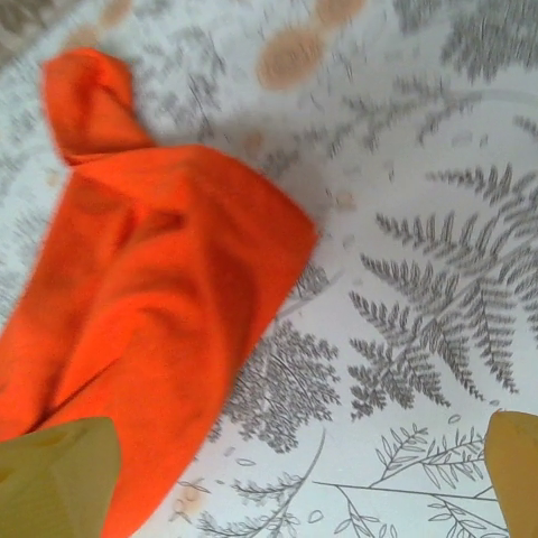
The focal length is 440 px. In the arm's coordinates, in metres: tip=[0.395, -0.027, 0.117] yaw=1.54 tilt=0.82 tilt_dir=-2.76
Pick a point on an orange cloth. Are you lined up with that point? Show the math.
Orange cloth: at (175, 252)
Spot straight below the gripper: (395, 417)
Error right in the picture ≈ -0.088 m
Error up in the picture ≈ 0.074 m
Picture right, in the arm's axes = (cos(yaw), sin(yaw)) = (cos(1.54), sin(1.54)) = (0.031, 1.000)
Picture up, in the arm's axes = (-sin(yaw), cos(yaw)) = (-1.000, 0.031)
Move = error right · picture right + error up · picture up = -0.088 · (0.031, 1.000) + 0.074 · (-1.000, 0.031) = (-0.077, -0.086) m
Goal = tip + move = (0.395, -0.027) + (-0.077, -0.086) = (0.318, -0.113) m
Distance to move = √((-0.077)² + (-0.086)²) = 0.115 m
Lined up (within 0.02 m)? 0.115 ≥ 0.02, so no
